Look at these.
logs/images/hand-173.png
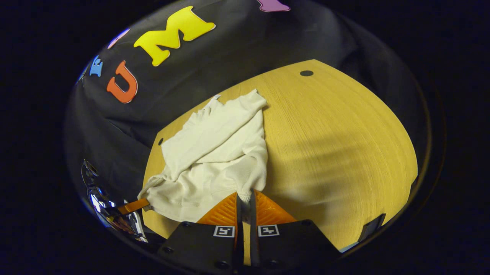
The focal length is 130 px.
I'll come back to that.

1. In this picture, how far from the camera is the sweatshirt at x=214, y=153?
Around 0.310 metres.
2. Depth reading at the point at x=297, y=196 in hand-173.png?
Around 0.188 metres.
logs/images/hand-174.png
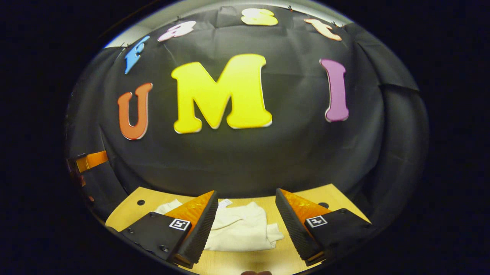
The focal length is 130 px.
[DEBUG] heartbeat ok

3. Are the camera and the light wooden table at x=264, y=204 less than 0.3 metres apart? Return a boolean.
False
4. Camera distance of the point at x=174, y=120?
Around 0.418 metres.
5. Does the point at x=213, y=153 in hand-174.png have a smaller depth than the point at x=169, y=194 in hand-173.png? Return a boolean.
False
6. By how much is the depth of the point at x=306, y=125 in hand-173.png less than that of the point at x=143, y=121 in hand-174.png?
0.145 metres.
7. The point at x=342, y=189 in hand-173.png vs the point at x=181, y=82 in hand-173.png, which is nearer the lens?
The point at x=342, y=189 in hand-173.png.
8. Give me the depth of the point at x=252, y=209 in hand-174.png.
Around 0.421 metres.
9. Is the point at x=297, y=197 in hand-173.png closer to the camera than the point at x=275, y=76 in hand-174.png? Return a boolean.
True
